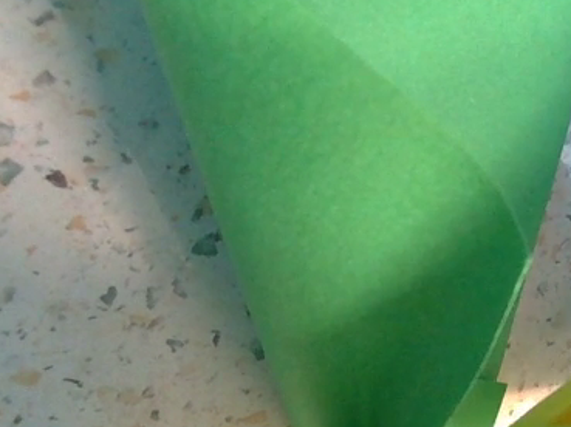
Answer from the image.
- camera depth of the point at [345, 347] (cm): 8.7
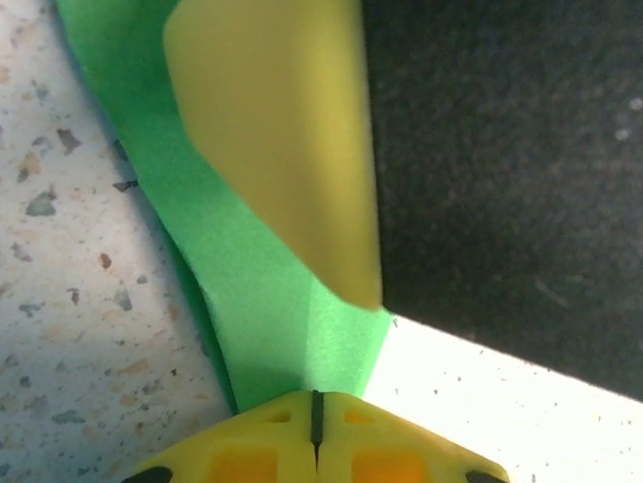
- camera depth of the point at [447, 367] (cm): 11.7
